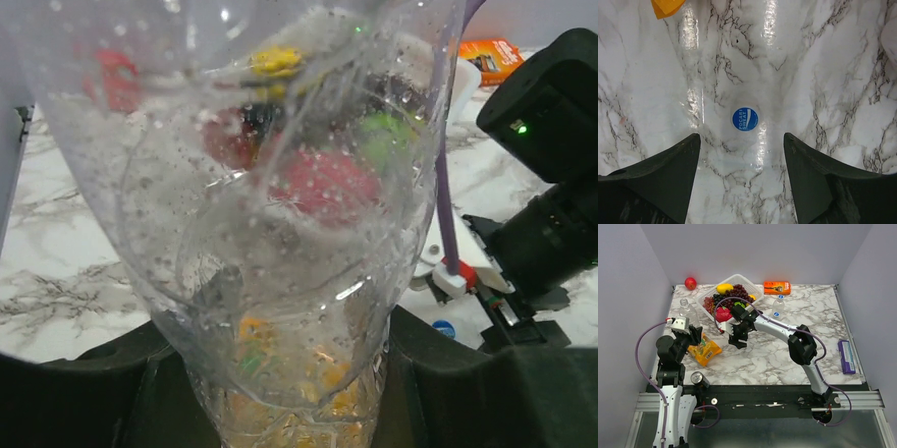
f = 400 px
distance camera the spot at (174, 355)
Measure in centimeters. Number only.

8

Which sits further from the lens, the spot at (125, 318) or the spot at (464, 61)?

spot at (464, 61)

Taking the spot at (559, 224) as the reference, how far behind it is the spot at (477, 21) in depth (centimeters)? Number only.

43

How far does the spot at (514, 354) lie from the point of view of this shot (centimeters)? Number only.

3

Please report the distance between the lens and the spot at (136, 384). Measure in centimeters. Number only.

6

